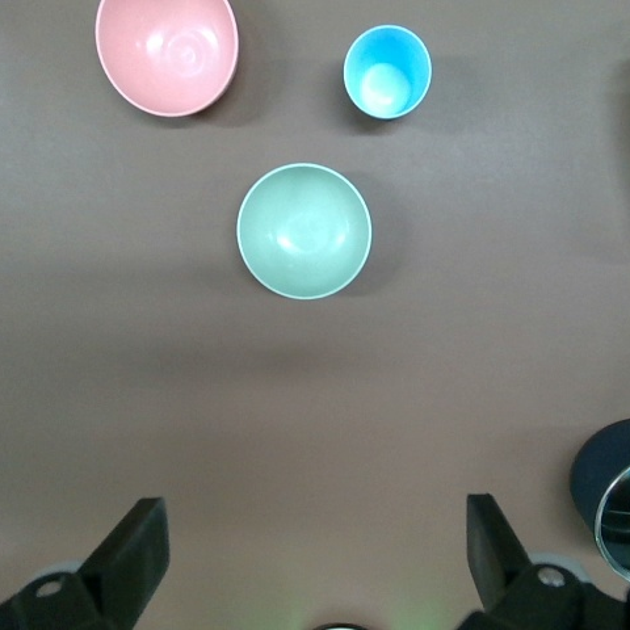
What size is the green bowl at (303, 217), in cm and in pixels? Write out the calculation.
Actual size ≈ 14.1 cm
Opposite edges: (304, 164), (304, 298)
Size in pixels = 298 − 164 = 134 px
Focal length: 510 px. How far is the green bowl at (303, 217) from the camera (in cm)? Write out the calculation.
Distance from the camera = focal length × actual size ÷ size in pixels = 510 × 14.1 ÷ 134 = 53.7 cm
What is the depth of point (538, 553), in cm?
64.8
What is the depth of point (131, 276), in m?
0.58
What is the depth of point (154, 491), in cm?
64.9
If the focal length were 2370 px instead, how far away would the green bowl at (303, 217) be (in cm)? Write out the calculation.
Distance from the camera = focal length × actual size ÷ size in pixels = 2370 × 14.1 ÷ 134 = 249.4 cm
